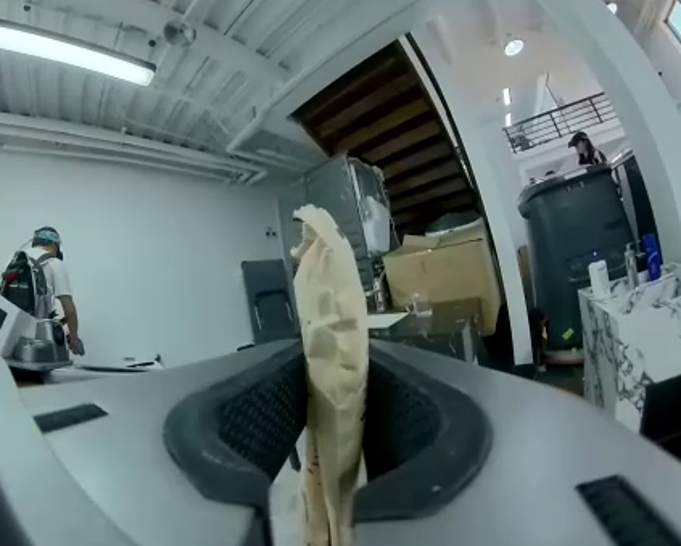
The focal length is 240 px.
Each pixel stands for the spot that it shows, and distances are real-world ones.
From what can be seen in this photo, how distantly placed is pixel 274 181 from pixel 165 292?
2237 mm

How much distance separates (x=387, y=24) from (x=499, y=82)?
469.7 cm

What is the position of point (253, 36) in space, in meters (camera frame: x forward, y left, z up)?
(1.231, 0.670, 1.771)

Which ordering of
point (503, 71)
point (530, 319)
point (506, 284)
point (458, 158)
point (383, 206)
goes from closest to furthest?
point (506, 284) < point (530, 319) < point (383, 206) < point (458, 158) < point (503, 71)

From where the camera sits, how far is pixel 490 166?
1.117 metres

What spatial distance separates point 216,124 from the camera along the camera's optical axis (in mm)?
2194

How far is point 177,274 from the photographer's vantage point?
7.660ft

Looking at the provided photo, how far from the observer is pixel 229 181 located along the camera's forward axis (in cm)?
286.6

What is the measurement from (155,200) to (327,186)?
198.1cm

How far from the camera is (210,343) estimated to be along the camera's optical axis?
2.511 metres

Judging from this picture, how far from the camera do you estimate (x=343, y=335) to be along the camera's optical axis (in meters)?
0.074

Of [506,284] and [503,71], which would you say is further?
[503,71]

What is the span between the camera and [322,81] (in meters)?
1.617

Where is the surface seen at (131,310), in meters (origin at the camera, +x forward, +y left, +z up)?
(1.938, 1.993, -0.455)

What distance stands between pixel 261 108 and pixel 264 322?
7.814 ft

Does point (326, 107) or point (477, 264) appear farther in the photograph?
point (326, 107)

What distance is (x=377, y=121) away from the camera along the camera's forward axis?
2150mm

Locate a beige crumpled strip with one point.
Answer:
[330, 289]
